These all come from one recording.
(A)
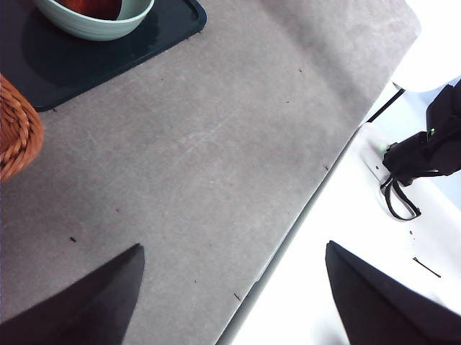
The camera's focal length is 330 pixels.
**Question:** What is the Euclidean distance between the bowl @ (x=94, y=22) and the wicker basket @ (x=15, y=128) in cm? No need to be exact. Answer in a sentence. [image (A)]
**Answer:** Going straight from the bowl @ (x=94, y=22) to the wicker basket @ (x=15, y=128) covers 13 centimeters.

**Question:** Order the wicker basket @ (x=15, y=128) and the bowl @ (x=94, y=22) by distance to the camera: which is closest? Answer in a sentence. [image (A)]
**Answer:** Of the wicker basket @ (x=15, y=128) and the bowl @ (x=94, y=22), nearest the camera position is the wicker basket.

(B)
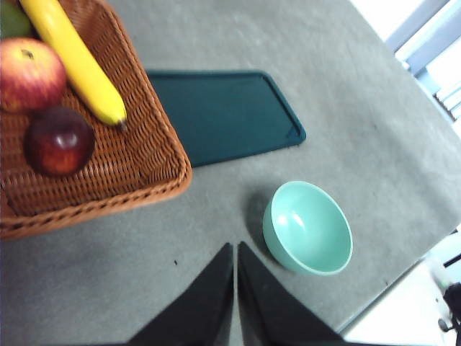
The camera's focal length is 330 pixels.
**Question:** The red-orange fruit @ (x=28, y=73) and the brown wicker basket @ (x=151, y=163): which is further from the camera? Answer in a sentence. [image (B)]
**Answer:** Between the red-orange fruit @ (x=28, y=73) and the brown wicker basket @ (x=151, y=163), the one lying at greater depth is the brown wicker basket.

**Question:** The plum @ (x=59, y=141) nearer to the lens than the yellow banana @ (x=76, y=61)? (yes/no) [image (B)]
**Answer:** yes

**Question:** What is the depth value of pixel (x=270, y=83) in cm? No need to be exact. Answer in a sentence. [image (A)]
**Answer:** The photo places pixel (x=270, y=83) at a depth of 46 centimeters.

